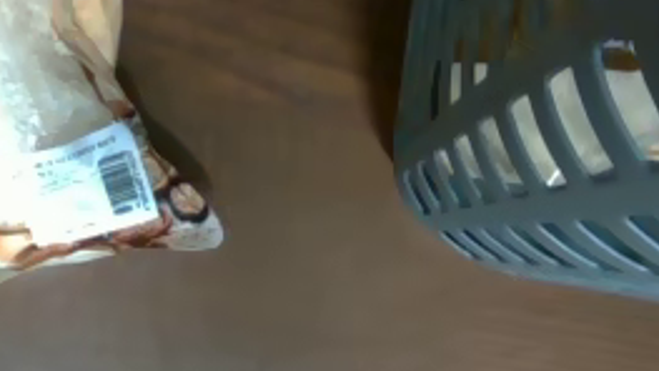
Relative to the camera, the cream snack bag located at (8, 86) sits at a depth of 309 millimetres.
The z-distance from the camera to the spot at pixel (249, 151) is 355 millimetres.
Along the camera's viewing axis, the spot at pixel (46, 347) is 321 millimetres out.
